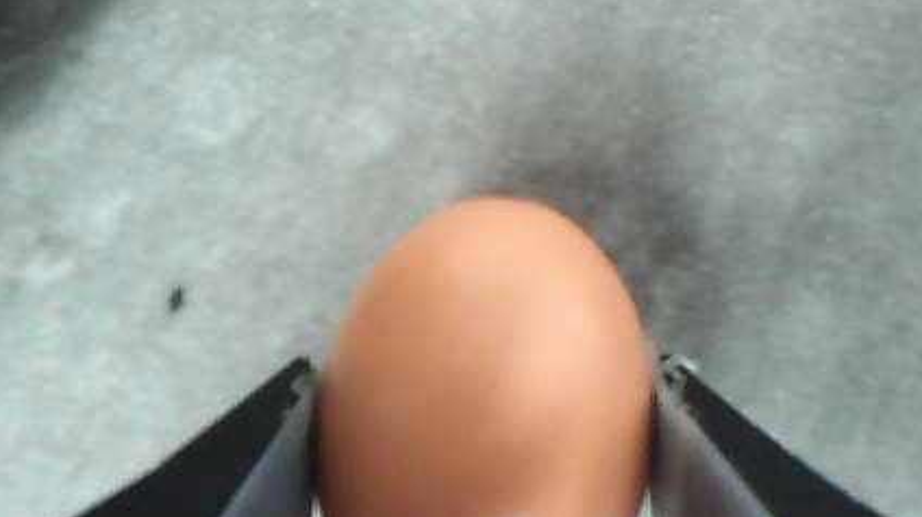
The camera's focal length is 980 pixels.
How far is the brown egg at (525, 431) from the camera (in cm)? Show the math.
True size ≈ 3.9 cm
Edges: (318, 431), (649, 431)
Apparent size = 649 - 318 = 331 px
Depth = focal length · true size / apparent size = 980 · 3.9 / 331 = 11.5 cm
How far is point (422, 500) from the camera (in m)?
0.106
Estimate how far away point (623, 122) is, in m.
0.146
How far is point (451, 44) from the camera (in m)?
0.149
